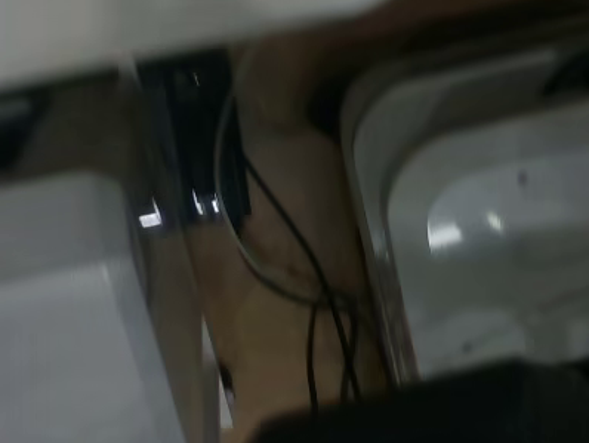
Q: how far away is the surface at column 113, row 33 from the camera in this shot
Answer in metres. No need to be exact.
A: around 0.37 m
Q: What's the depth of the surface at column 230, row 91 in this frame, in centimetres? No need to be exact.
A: around 39 cm
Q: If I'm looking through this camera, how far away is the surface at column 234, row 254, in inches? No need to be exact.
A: around 16 in
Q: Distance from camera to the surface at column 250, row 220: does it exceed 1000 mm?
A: no
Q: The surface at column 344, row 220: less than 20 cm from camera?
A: no
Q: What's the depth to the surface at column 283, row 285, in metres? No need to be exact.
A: around 0.43 m
